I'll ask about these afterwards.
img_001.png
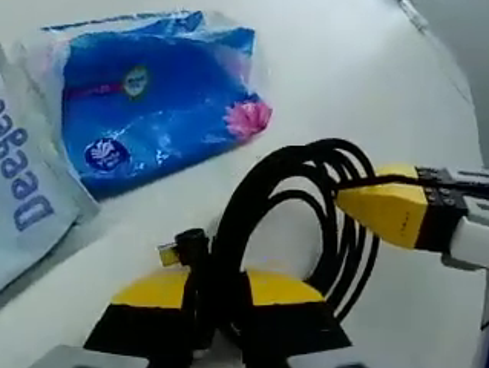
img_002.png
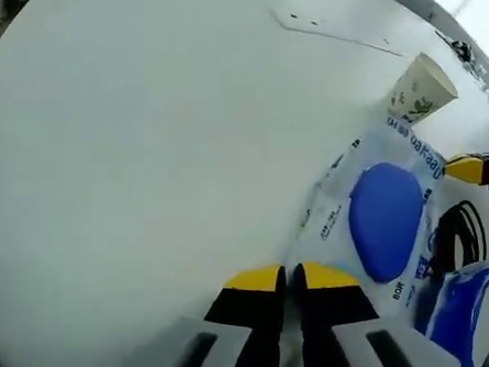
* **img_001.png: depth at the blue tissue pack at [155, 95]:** 16.3 cm.
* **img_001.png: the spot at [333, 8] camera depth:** 42.5 cm.
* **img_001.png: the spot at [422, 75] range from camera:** 57.1 cm.
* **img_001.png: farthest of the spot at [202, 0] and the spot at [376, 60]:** The spot at [376, 60].
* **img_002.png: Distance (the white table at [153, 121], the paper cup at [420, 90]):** 25.0 cm.
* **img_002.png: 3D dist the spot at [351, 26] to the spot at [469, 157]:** 31.4 cm.
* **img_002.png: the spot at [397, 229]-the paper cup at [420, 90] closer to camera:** The spot at [397, 229].
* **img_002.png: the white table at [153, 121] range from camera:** 15.5 cm.
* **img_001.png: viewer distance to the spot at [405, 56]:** 55.9 cm.
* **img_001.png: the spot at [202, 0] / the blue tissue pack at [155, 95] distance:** 13.7 cm.
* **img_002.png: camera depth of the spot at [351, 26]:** 31.6 cm.
